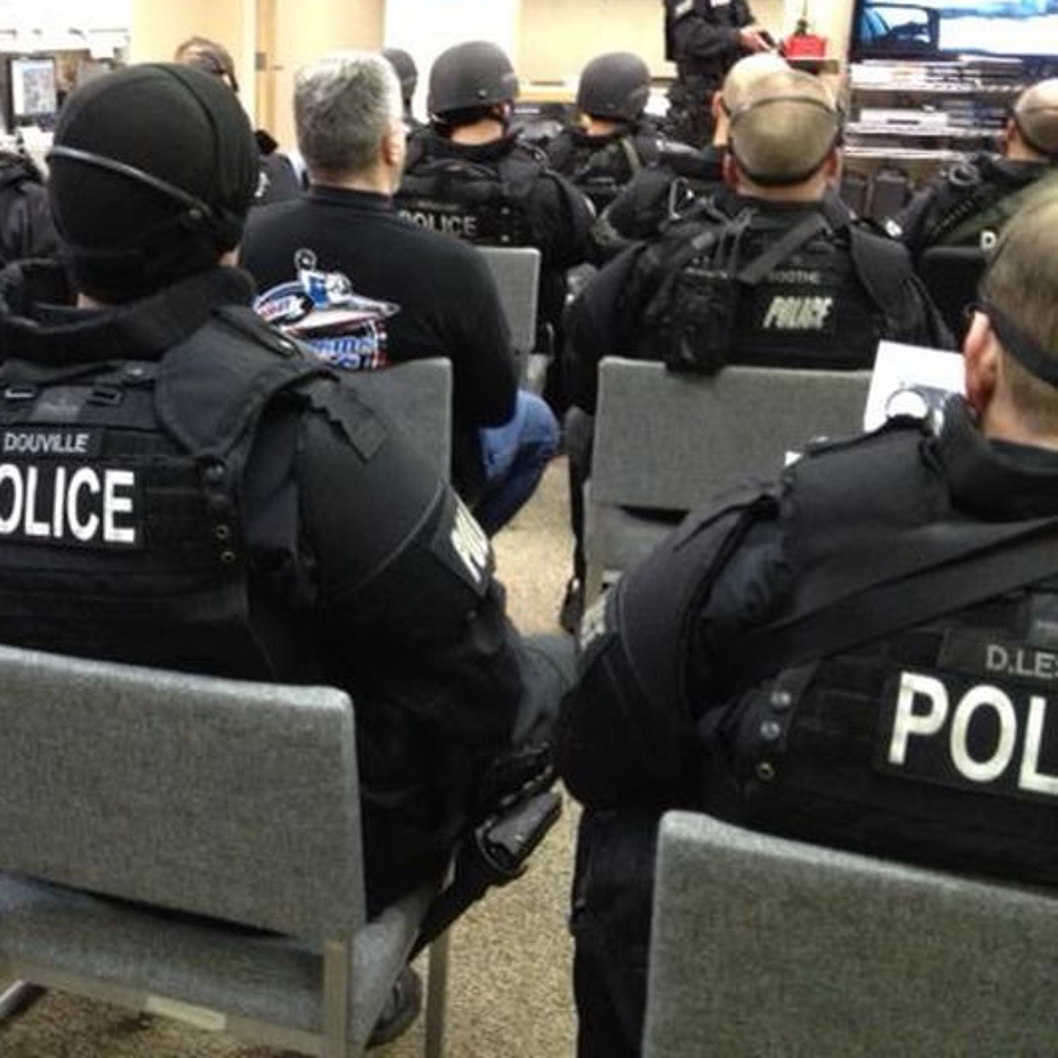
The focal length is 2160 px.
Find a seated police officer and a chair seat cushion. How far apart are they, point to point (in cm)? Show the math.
Seated police officer: at (209, 479), depth ≈ 210.2 cm
Chair seat cushion: at (195, 951), depth ≈ 225.0 cm
Offset in the image plane ≈ 49.4 cm
Depth offset = 225.0 - 210.2 = 14.8 cm
Distance = √(offset in the image plane² + depth offset²) = √(49.4² + 14.8²) = 51.6 cm
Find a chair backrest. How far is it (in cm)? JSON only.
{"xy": [145, 781], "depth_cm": 212.2}
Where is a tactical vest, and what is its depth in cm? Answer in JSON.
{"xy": [100, 503], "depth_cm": 213.8}
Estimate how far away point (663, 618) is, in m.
2.052
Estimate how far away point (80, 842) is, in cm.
220.3
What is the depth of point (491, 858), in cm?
233.7
